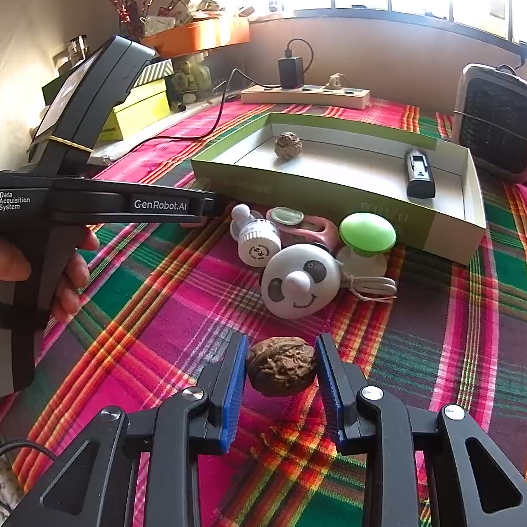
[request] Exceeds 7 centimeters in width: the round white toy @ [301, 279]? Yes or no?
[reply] No
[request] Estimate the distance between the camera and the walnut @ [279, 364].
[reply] 10.2 centimeters
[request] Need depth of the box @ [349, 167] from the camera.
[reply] 25.5 centimeters
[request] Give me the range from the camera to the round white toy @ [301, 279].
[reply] 14.0 centimeters
